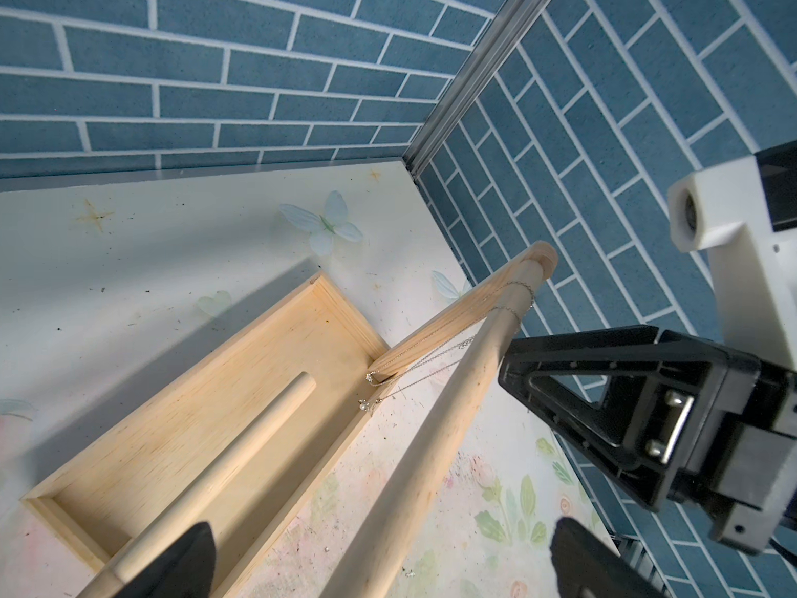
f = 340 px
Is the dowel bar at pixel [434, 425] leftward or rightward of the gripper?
Right.
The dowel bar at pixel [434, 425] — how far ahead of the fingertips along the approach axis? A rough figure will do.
Approximately 5 centimeters.
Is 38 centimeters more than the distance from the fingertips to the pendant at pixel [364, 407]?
Yes.
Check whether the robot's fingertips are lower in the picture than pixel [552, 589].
No.
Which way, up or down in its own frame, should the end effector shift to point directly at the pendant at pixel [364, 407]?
Down.
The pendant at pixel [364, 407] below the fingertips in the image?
No.
